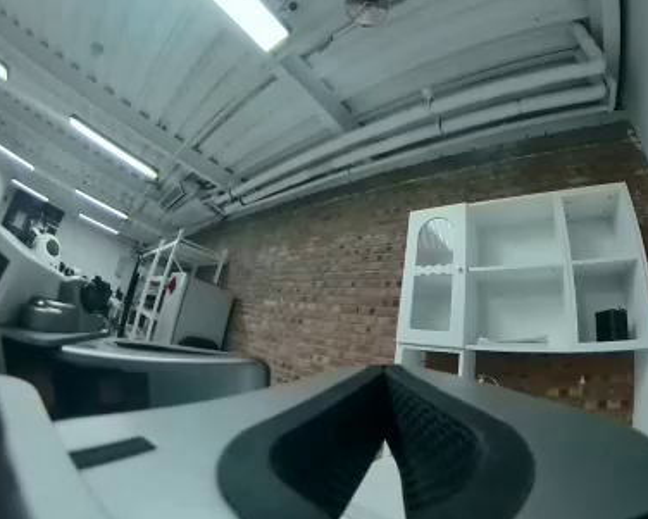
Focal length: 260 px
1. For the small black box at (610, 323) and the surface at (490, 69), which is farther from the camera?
the surface at (490, 69)
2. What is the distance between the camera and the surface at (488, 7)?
approximately 2.8 feet
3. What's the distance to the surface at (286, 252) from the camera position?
approximately 8.1 feet
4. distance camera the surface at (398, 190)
approximately 5.8 feet
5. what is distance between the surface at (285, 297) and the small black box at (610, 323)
approximately 7.0 feet
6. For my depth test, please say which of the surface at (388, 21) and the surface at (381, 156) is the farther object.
the surface at (381, 156)
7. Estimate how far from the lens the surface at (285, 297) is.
approximately 7.4 feet
